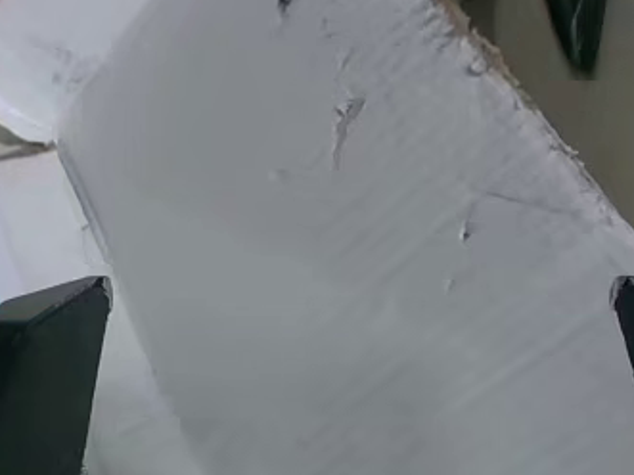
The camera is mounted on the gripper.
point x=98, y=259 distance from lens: 22.8 centimetres
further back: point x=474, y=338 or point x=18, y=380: point x=474, y=338
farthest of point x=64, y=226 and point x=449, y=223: point x=64, y=226
